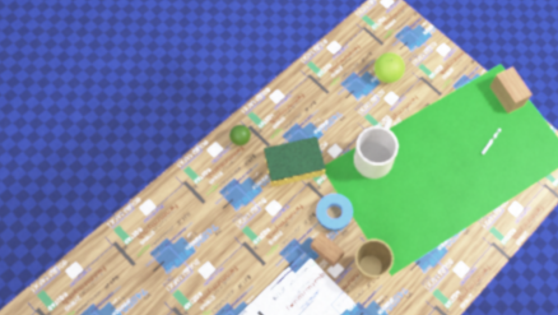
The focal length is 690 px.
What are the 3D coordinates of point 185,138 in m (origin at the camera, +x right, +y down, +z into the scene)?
(-0.313, -0.066, 2.382)

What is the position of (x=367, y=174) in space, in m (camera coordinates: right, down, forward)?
(0.177, 0.033, 1.373)

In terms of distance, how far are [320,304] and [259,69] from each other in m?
1.320

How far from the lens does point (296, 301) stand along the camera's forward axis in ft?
4.256

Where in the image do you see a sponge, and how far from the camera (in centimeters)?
(294, 161), 136.3 centimeters

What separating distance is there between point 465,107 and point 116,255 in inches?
29.93

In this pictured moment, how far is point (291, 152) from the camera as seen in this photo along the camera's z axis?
53.91 inches

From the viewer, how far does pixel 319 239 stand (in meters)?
1.315

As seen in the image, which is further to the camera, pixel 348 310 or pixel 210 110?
pixel 210 110

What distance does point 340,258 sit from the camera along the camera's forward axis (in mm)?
1324

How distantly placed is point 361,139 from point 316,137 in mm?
89

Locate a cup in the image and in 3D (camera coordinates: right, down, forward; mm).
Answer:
[373, 259], at (182, 195, 1327)

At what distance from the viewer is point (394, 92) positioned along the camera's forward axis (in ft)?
4.776

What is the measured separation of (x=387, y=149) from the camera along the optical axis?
1405mm

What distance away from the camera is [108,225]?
137.1 centimetres

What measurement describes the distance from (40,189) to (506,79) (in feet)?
5.158

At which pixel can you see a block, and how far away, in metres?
(328,249), 1.307 metres

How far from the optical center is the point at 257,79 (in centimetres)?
245.5
